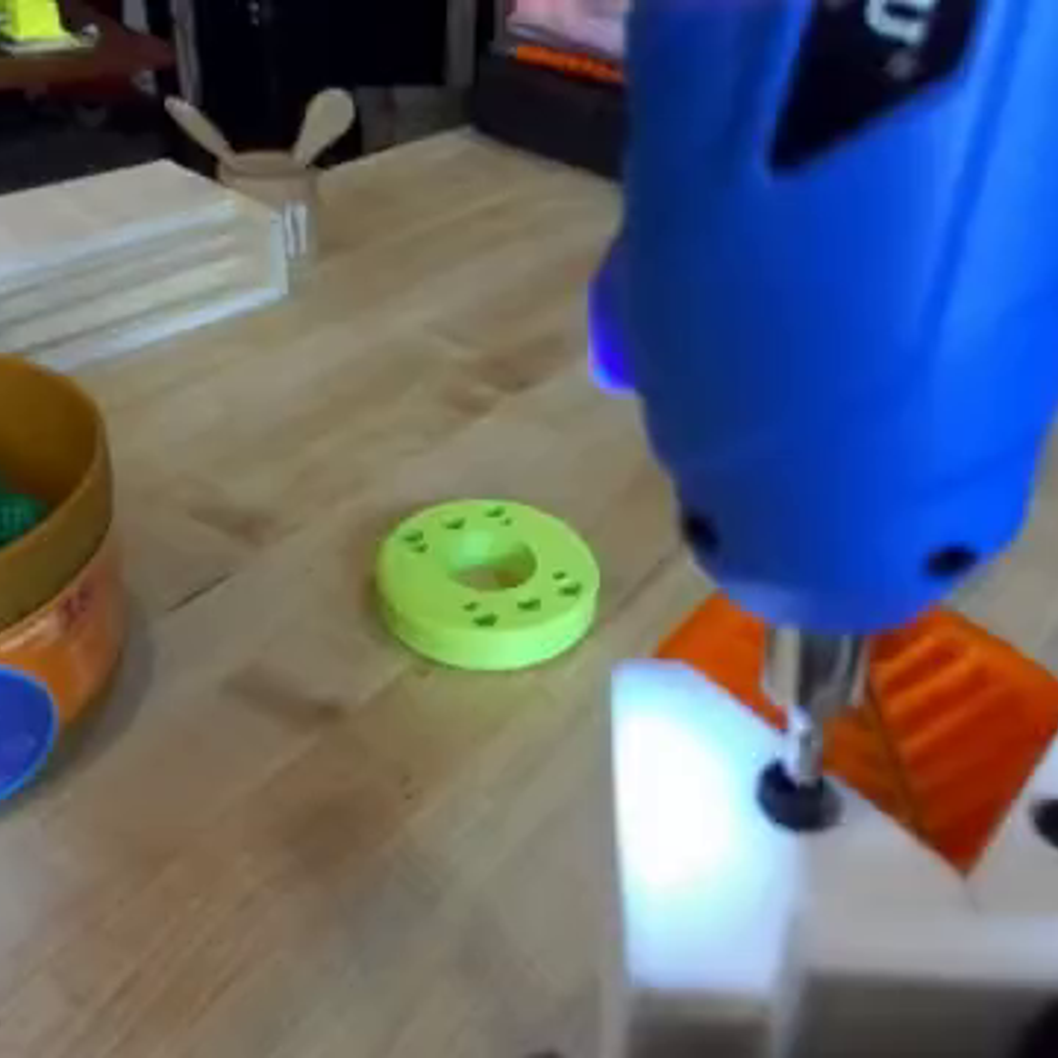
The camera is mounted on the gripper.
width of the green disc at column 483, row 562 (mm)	85
